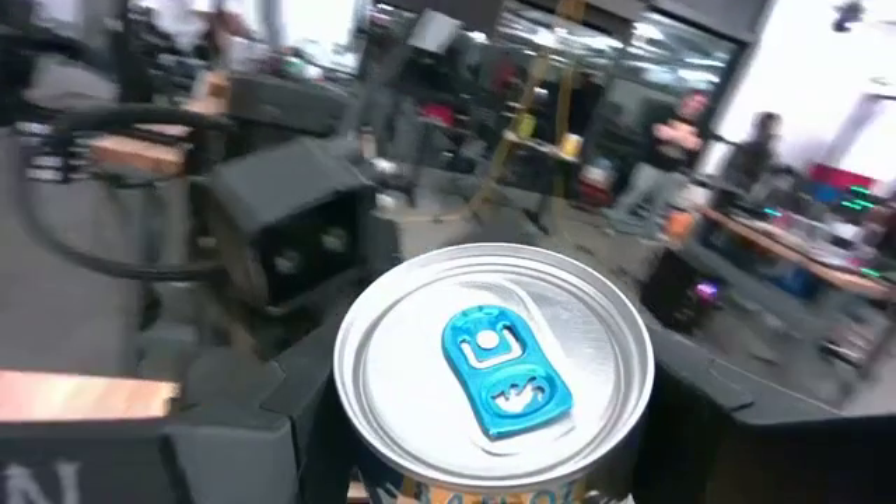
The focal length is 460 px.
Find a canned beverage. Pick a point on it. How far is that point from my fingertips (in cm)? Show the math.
Where the fingertips would meet: pixel (487, 324), depth: about 10.9 cm
Canned beverage: pixel (493, 359), depth: about 7.1 cm
Ahead = object depth - fingertip depth = 7.1 - 10.9 = -3.8 cm
Right of the fingertips: about -0.3 cm
Down from the fingertips: about -0.1 cm
Straight-line distance = sqrt(ahead^2 + right^2 + down^2) = sqrt((-3.8)^2 + (-0.3)^2 + (-0.1)^2) = 3.8 cm
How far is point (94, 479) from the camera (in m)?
0.036
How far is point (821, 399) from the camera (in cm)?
281.2
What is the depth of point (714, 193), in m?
3.366
